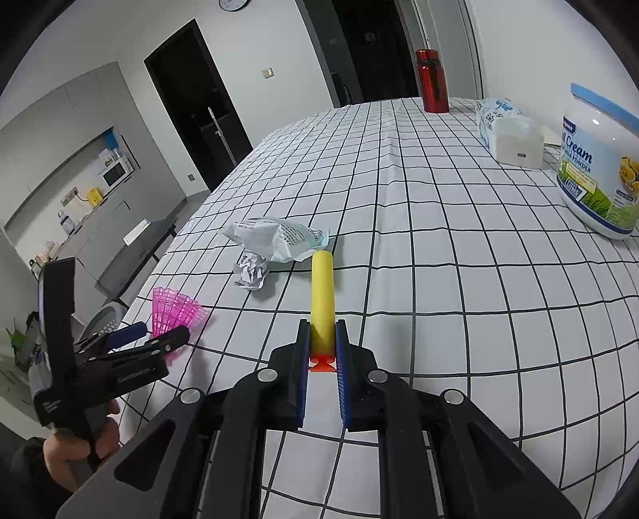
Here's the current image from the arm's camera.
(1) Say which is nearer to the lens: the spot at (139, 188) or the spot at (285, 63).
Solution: The spot at (285, 63).
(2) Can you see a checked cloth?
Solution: Yes.
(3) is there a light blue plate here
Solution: No.
